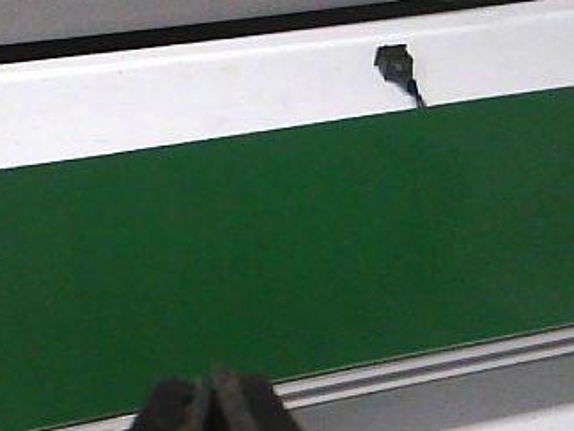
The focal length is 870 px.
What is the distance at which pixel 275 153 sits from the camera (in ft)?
1.463

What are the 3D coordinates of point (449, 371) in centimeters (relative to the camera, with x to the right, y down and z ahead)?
(7.0, 6.8, 38.5)

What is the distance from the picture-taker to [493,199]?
43.7 centimetres

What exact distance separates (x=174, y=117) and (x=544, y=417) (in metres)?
0.287

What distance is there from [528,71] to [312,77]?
6.08 inches

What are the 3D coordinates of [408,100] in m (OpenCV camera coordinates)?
(0.082, -0.078, 0.606)

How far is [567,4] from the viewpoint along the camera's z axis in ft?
2.296

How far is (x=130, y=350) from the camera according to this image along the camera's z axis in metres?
0.358

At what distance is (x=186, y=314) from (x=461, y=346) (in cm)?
11.8

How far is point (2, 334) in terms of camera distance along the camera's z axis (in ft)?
1.169

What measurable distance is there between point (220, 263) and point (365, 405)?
0.353 ft

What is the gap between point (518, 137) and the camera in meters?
0.470

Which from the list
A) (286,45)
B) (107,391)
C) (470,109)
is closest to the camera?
(107,391)

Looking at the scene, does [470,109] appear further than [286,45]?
No

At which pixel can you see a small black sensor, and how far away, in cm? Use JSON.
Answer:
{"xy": [395, 61], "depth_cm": 62.0}

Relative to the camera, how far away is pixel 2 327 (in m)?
0.358

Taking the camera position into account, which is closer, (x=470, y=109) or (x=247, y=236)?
(x=247, y=236)

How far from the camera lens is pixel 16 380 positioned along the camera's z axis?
1.122ft
